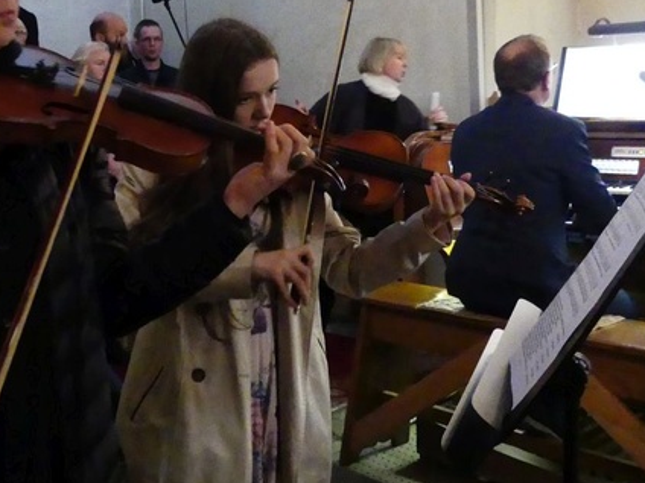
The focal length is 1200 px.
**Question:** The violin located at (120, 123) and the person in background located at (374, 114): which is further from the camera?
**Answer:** The person in background

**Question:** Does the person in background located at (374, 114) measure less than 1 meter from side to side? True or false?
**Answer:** True

